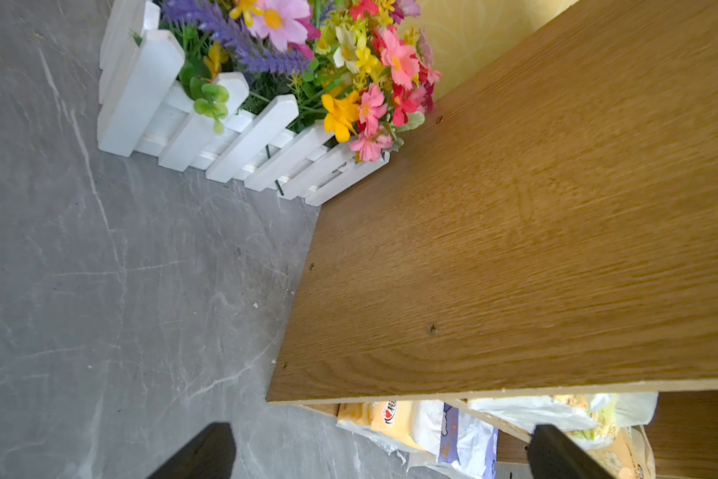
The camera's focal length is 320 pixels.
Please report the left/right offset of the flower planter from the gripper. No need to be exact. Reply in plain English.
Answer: It's 149 mm left.
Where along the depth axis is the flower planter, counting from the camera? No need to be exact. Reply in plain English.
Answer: The camera is 207 mm from the flower planter.
